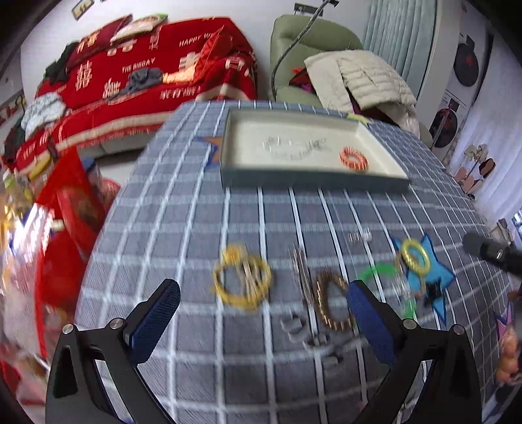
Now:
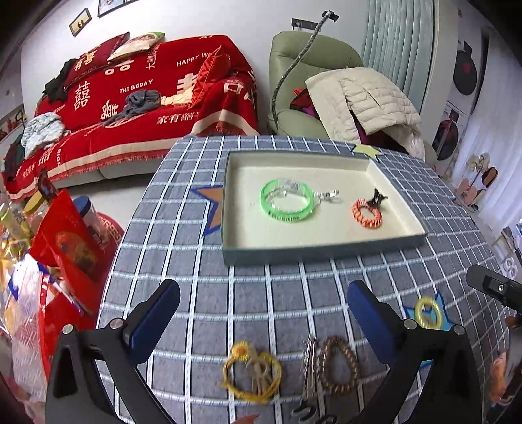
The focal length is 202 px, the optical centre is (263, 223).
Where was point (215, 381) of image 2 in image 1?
[205, 286]
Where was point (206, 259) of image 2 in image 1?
[205, 184]
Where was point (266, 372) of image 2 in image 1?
[255, 274]
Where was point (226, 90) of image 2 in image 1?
[227, 67]
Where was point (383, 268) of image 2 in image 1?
[369, 203]
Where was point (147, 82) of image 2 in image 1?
[149, 61]
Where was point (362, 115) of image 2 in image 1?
[357, 91]
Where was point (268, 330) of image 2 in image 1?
[259, 239]
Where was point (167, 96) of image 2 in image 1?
[169, 74]
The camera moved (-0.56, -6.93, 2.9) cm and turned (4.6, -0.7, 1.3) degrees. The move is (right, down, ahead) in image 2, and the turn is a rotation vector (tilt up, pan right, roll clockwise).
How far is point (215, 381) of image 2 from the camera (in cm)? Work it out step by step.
In image 1: (205, 286)
Lens distortion: too large to triangulate
Depth ≈ 13.3 cm
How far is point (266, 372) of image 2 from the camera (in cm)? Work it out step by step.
In image 1: (255, 274)
Lens distortion: too large to triangulate
Depth ≈ 13.6 cm
